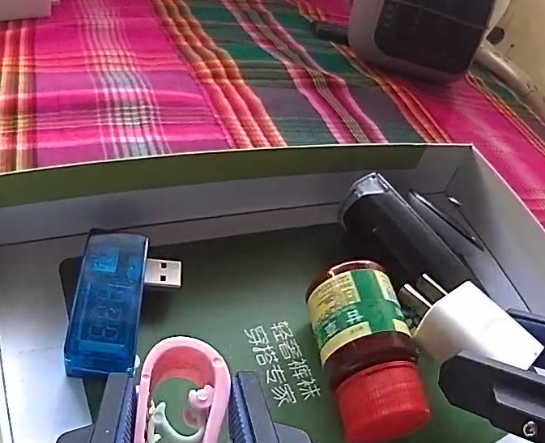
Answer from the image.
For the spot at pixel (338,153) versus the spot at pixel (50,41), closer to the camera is the spot at pixel (338,153).
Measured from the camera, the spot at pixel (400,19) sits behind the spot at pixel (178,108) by 0.095 m.
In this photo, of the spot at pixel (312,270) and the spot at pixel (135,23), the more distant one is the spot at pixel (135,23).
